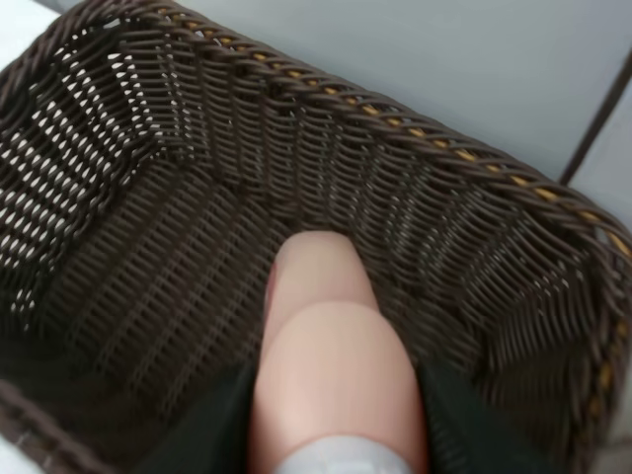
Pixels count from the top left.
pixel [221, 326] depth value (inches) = 15
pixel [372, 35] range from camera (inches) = 13
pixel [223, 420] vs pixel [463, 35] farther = pixel [463, 35]
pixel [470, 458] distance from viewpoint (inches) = 4
